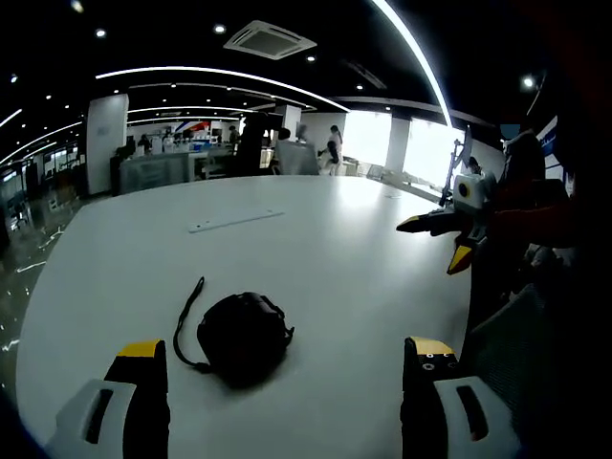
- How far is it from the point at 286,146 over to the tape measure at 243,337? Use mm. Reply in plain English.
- From the point at 286,146 to the tape measure at 243,337 it is 1611 mm.
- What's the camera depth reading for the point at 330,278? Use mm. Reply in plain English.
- The point at 330,278 lies at roughly 354 mm from the camera.
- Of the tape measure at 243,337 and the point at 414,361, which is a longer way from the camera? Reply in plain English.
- Looking at the tape measure at 243,337 and the point at 414,361, the one further back is the tape measure at 243,337.
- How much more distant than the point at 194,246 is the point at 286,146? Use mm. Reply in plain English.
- The front-to-back separation from the point at 194,246 back to the point at 286,146 is 1133 mm.
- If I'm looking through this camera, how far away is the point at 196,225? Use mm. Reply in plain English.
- From where the picture was taken, the point at 196,225 is about 471 mm away.
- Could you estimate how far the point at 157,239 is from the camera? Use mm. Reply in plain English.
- The point at 157,239 sits 388 mm from the camera.
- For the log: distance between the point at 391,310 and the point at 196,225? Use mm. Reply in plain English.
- The vector from the point at 391,310 to the point at 196,225 has a length of 472 mm.
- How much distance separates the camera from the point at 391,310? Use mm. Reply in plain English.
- From the lens, the point at 391,310 is about 291 mm away.
